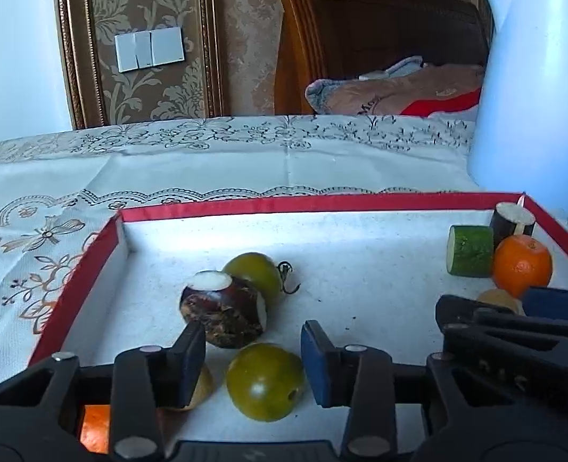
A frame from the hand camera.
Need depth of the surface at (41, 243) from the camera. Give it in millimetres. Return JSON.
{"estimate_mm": 286}
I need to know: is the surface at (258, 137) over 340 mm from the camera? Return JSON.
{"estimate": true}
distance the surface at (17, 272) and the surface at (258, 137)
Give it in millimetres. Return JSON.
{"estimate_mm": 339}
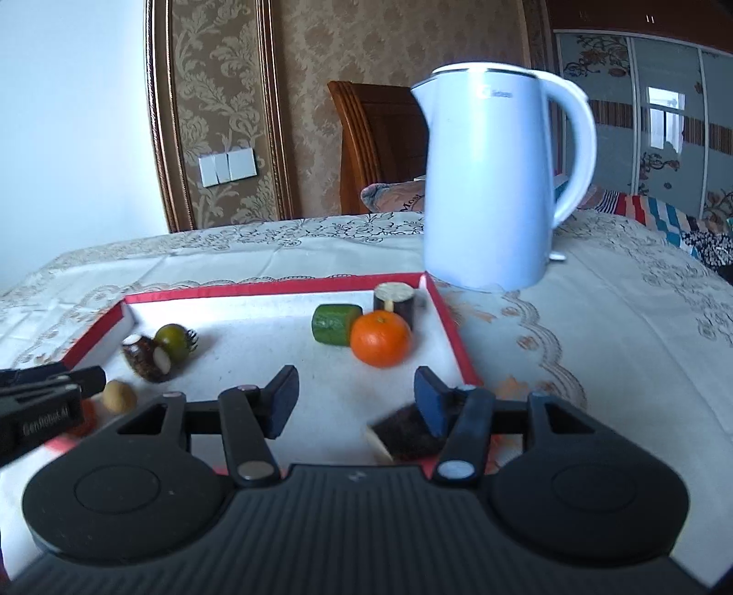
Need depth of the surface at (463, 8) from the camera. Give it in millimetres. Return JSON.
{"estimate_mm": 1422}
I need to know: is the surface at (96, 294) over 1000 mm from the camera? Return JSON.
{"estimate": false}
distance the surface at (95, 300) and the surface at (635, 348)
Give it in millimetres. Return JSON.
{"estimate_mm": 655}
